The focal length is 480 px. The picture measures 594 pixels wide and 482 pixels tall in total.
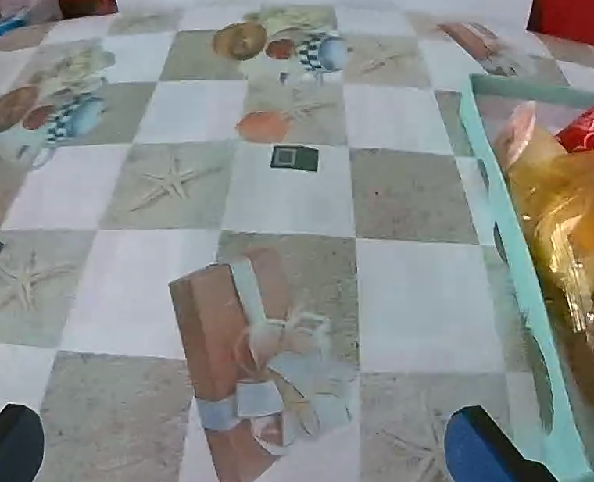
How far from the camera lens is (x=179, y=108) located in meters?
0.287

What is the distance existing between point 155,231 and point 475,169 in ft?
0.576

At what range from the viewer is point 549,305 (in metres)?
0.178

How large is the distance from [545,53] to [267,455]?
14.77 inches

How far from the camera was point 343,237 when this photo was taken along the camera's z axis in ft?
0.726

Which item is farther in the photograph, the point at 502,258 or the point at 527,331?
the point at 502,258

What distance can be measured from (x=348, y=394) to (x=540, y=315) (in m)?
0.079

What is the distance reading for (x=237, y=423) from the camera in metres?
0.163

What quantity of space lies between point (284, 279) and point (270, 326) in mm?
24

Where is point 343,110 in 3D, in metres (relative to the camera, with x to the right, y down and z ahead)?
(0.029, -0.080, 0.287)

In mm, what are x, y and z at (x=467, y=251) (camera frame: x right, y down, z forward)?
(81, 4, 218)

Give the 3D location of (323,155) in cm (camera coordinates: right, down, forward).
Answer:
(1.5, -4.7, 25.8)

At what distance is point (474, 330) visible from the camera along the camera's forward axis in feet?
0.624

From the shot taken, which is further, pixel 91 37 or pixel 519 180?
pixel 91 37

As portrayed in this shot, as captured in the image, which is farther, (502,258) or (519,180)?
(502,258)

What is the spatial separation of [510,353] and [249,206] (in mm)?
137

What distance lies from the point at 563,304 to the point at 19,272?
0.799 ft

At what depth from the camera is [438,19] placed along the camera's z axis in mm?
367

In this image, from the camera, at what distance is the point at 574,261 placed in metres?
0.162

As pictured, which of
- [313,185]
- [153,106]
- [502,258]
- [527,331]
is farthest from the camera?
[153,106]

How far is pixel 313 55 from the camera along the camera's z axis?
12.79 inches

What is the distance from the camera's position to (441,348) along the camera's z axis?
0.185 metres

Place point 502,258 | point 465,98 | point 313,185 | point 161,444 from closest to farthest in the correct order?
point 161,444, point 502,258, point 313,185, point 465,98
